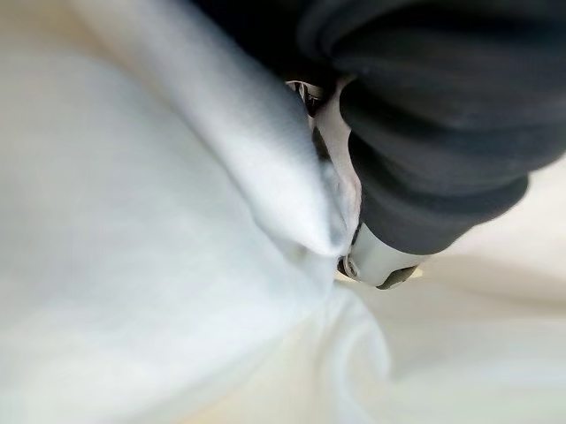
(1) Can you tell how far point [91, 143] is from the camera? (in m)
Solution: 0.093 meters
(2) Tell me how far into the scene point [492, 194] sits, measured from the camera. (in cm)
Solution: 8.5 centimeters
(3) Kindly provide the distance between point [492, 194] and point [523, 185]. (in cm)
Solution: 1.2 centimeters
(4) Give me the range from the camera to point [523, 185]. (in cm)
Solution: 8.7 centimeters
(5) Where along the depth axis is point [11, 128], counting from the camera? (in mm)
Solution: 86 millimeters
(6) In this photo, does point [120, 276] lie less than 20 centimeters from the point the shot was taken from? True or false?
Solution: true
